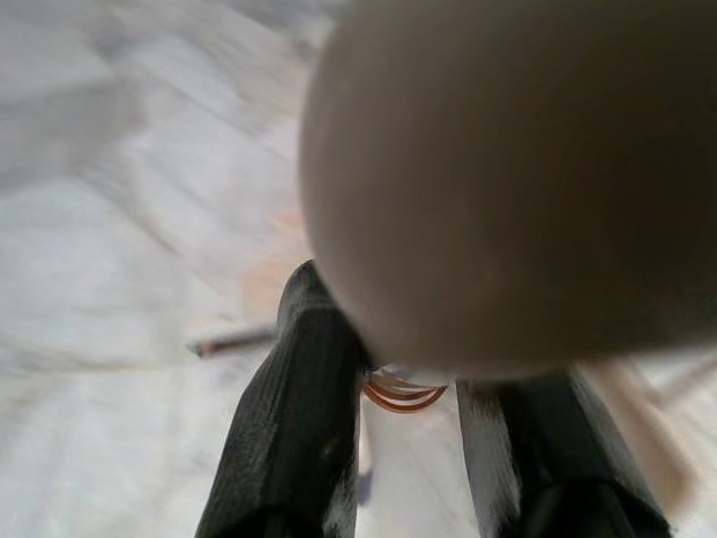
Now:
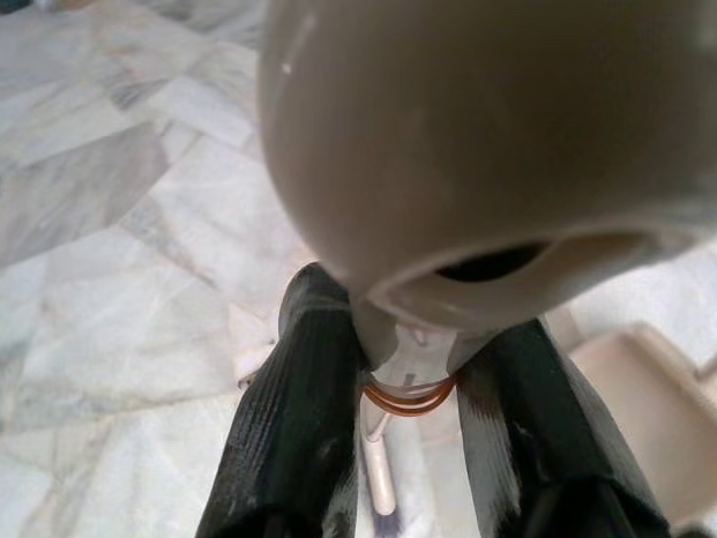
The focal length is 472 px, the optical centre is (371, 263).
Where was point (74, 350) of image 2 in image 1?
[14, 301]
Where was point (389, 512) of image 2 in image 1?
hidden
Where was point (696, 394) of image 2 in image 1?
[652, 418]
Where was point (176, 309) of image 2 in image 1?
[130, 272]
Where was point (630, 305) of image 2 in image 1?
hidden
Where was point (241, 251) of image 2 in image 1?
[209, 220]
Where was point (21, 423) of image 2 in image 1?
out of view
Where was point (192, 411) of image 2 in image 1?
[131, 379]
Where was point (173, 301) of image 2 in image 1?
[129, 263]
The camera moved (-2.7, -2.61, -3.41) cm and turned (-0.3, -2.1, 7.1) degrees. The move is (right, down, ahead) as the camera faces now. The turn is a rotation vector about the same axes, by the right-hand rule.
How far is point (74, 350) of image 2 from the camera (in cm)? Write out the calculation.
In image 1: (14, 301)
Lens distortion: small
With the camera's turn undone = (14, 301) rotated by (0.3, 2.1, -7.1) degrees = (48, 339)
Parallax in x = 48 - 74 = -26 px
Pixels from centre = 48 - 371 = -323 px
Depth = (focal length * move right - pixels from centre * move ahead) / parallax = (472 * (-2.7) - (-323) * (-3.41)) / (-26) = (-1274.4 - 1101.43) / (-26) = -2375.83 / (-26) = 91.4 cm
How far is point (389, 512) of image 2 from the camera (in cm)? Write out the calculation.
In image 1: hidden, so can't triangulate
Depth by eye: about 71.1 cm
